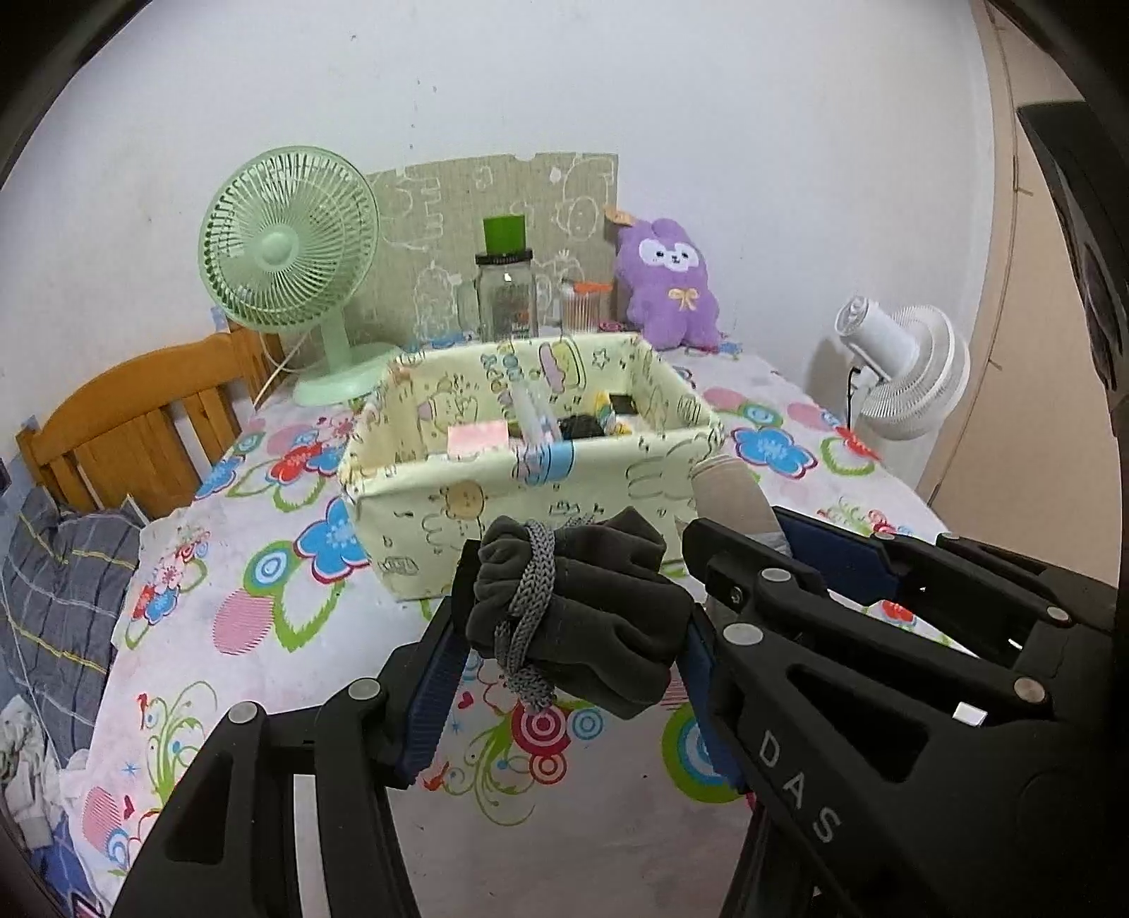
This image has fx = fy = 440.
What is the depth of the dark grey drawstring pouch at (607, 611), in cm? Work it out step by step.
True size ≈ 5.2 cm
Edge pixels: (473, 600), (691, 618)
Size in pixels = √((691 - 473)² + (618 - 600)²) = 219 px
Depth = focal length · true size / size in pixels = 440 · 5.2 / 219 = 10.4 cm
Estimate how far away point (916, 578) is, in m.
0.089
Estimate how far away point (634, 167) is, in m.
0.518
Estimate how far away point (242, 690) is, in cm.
18.8
